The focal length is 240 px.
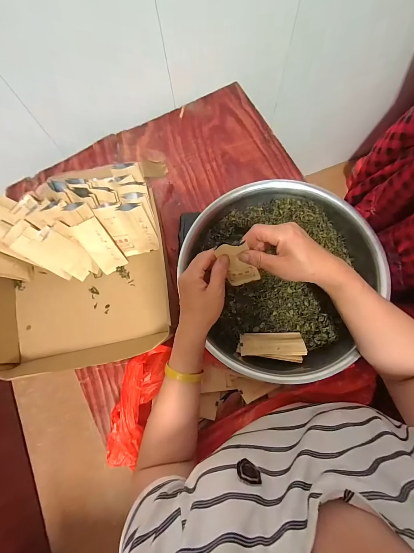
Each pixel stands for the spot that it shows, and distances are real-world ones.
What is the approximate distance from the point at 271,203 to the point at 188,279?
0.242 m

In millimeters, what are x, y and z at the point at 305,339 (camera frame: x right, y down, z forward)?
(180, 116, 423)

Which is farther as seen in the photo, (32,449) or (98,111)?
(32,449)

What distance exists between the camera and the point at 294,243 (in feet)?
0.991

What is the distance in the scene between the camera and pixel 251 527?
20.0cm

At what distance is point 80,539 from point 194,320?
1017 millimetres

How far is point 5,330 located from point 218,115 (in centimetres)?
63.6

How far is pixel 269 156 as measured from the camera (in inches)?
22.27

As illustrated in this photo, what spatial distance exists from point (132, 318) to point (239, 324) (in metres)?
0.220

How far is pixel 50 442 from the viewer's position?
0.898 meters

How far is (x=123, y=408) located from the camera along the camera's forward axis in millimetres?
372

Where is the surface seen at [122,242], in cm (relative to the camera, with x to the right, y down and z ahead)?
(-16.6, -6.3, 49.7)

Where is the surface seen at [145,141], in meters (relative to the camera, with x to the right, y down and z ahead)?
(-0.140, -0.308, 0.597)

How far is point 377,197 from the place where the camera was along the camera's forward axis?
390 millimetres

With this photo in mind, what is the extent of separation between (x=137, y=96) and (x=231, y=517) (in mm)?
835

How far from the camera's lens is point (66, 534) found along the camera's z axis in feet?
2.533

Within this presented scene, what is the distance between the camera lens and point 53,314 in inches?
19.71

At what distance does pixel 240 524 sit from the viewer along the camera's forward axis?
0.663 ft

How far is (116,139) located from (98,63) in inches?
6.36

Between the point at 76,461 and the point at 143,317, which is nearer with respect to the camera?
the point at 143,317

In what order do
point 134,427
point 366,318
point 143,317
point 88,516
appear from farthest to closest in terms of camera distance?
point 88,516 > point 143,317 > point 134,427 > point 366,318

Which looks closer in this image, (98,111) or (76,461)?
(98,111)

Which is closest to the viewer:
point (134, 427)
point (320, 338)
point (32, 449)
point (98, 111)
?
point (134, 427)
